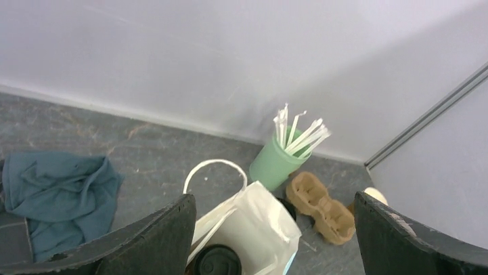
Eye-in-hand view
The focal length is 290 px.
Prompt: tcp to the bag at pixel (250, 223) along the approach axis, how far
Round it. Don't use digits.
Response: Sixteen centimetres

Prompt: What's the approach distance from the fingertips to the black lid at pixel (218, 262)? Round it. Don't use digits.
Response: Eleven centimetres

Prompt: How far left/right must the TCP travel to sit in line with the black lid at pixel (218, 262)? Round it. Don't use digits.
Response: Left by ten centimetres

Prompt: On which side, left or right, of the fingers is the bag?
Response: Left

